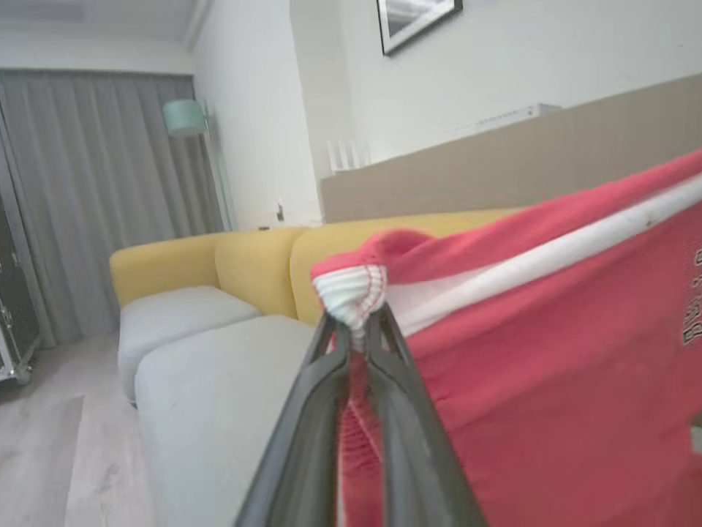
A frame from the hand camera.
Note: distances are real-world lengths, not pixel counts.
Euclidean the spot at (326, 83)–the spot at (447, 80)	0.7 m.
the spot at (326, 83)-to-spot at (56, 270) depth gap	0.9 m.
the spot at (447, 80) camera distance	1.3 m.
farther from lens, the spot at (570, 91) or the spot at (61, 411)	The spot at (61, 411).
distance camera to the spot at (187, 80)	3.1 m.
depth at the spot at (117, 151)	2.9 m.
